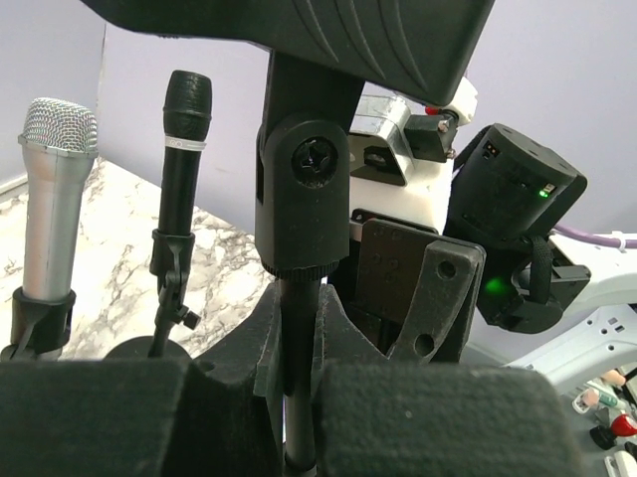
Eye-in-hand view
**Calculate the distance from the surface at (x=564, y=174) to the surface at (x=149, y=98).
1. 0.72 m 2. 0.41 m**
1.

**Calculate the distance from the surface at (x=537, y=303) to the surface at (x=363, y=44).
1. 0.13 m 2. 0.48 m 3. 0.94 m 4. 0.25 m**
4.

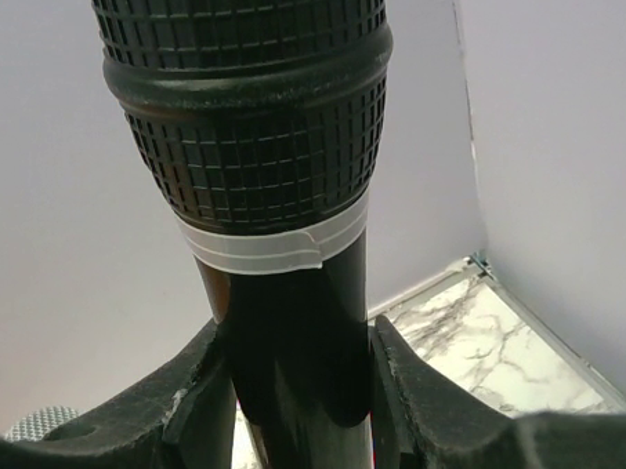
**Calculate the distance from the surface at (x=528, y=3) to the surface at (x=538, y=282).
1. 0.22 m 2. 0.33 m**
2.

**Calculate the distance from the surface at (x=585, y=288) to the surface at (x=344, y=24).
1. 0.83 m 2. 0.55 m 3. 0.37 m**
2.

